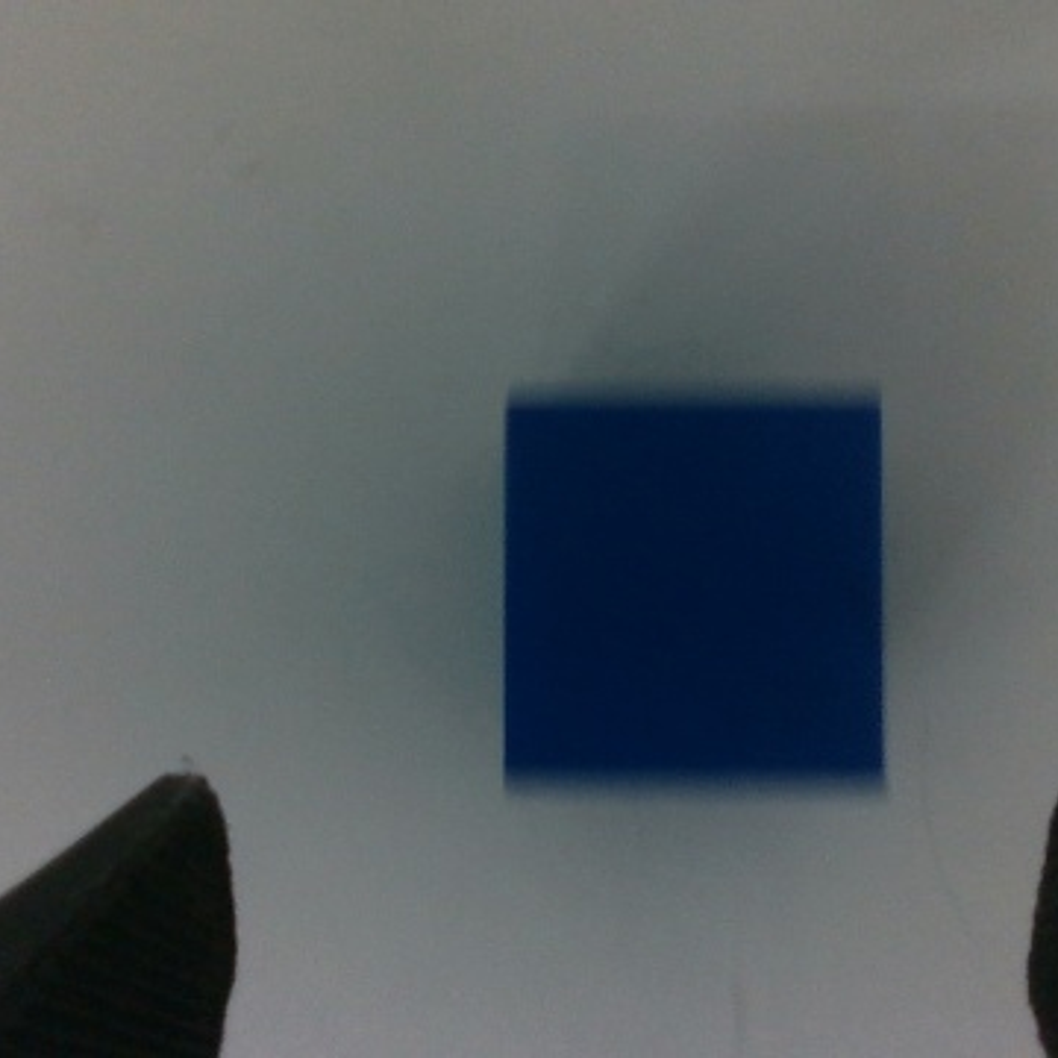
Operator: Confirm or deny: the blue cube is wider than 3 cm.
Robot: Yes.
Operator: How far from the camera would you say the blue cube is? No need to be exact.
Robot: About 17 cm.
